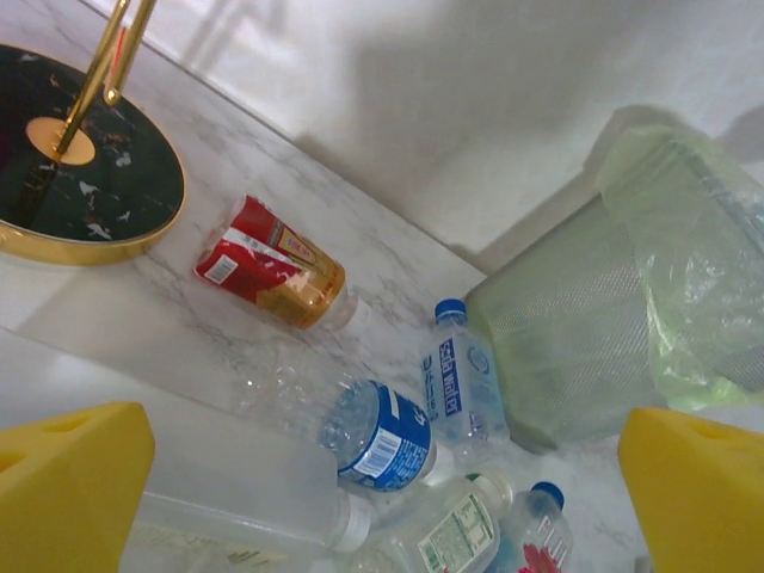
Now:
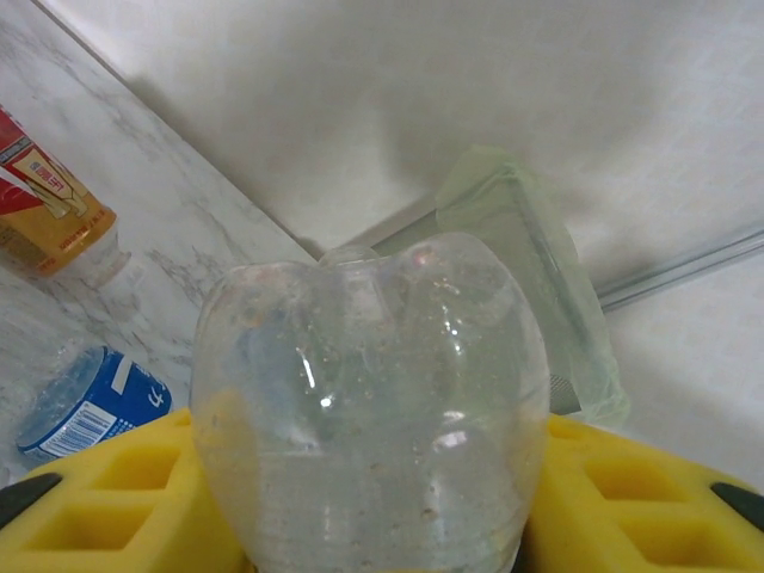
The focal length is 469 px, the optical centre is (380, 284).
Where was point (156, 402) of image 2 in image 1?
[421, 421]
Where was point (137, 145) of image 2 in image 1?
[316, 195]
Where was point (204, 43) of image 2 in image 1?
[356, 92]
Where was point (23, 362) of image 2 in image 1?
[305, 400]
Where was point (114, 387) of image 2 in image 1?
[393, 414]
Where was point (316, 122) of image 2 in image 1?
[459, 136]
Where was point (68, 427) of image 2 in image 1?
[372, 451]
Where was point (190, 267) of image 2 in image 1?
[381, 294]
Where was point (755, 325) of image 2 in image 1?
out of view
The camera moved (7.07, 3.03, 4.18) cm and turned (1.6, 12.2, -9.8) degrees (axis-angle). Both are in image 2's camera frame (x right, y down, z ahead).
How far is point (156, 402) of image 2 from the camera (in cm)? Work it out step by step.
In image 1: (421, 421)
Lens distortion: small
With the camera's turn undone = (421, 421) rotated by (-1.6, -12.2, 9.8) degrees = (295, 433)
Parallax in x = 295 - 156 = 139 px
Pixels from centre = 295 - 380 = -85 px
Depth = (focal length * move right - pixels from centre * move ahead) / parallax = (469 * 7.07 - (-85) * 4.18) / 139 = (3315.83 - (-355.3)) / 139 = 3671.13 / 139 = 26.4 cm
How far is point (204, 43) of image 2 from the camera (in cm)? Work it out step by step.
In image 1: (356, 92)
Lens distortion: small
With the camera's turn undone = (356, 92) rotated by (-1.6, -12.2, 9.8) degrees = (288, 92)
Parallax in x = 288 - 204 = 84 px
Pixels from centre = 288 - 380 = -92 px
Depth = (focal length * move right - pixels from centre * move ahead) / parallax = (469 * 7.07 - (-92) * 4.18) / 84 = (3315.83 - (-384.56)) / 84 = 3700.39 / 84 = 44.1 cm
